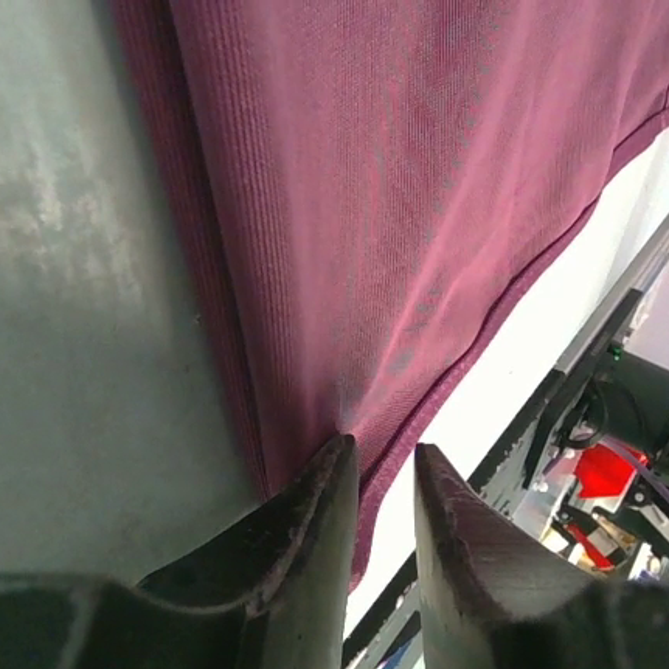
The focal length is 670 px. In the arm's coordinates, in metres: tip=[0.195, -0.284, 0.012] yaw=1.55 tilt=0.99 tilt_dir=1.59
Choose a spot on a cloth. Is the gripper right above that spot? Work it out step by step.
Cloth: at (398, 138)
Going straight down, the gripper lands at: (348, 441)
Gap right in the image ≈ 0.019 m
Gap up in the image ≈ 0.065 m
Image right, in the arm's axes = (cos(yaw), sin(yaw)) = (cos(1.55), sin(1.55)) = (0.021, 1.000)
Image up, in the arm's axes = (-sin(yaw), cos(yaw)) = (-1.000, 0.021)
Move = gap right · image right + gap up · image up = 0.019 · (0.021, 1.000) + 0.065 · (-1.000, 0.021) = (-0.065, 0.020) m
Target = tip + move = (0.195, -0.284) + (-0.065, 0.020) = (0.130, -0.264) m
Distance to move = √((-0.065)² + 0.020²) = 0.068 m
Lined up (within 0.02 m)? 0.068 ≥ 0.02, so no
